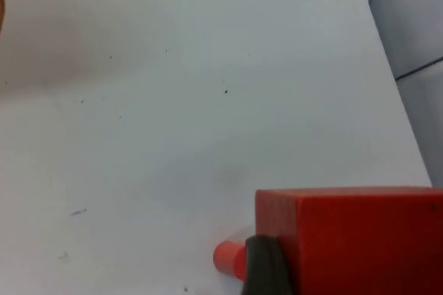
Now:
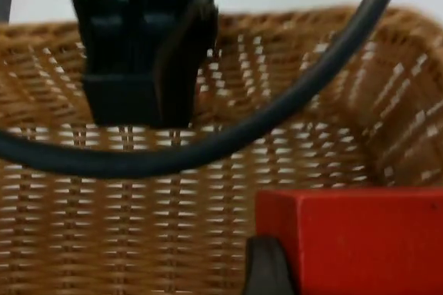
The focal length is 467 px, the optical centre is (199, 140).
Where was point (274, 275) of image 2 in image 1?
on the gripper
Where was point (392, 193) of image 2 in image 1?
on the gripper
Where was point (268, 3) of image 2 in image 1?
out of view
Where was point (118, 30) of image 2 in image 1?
out of view
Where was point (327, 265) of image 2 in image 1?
moved
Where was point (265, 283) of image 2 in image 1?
on the gripper
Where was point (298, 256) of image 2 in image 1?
on the gripper
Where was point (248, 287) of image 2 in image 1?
on the gripper
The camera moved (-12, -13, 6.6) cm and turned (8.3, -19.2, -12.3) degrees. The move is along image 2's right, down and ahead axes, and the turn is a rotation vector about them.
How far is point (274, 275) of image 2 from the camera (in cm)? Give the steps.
Match in image 1: it moves with the camera, so can't triangulate
Depth: about 9.1 cm
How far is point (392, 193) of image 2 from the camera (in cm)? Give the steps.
Match in image 1: it moves with the camera, so can't triangulate
Depth: about 10.4 cm
